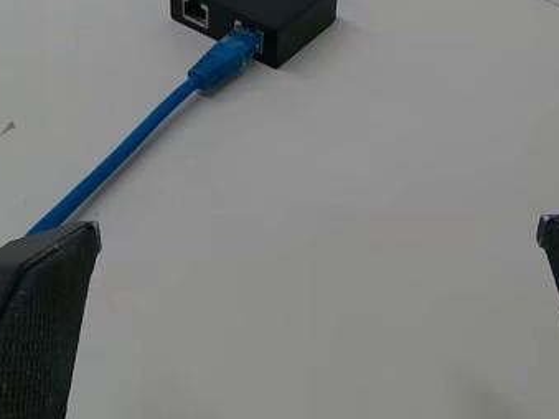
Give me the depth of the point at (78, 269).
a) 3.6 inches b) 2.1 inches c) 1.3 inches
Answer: a
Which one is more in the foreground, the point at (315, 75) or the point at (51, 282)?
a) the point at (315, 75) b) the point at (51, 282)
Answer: b
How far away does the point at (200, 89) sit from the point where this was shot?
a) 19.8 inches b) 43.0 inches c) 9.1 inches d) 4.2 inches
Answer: c
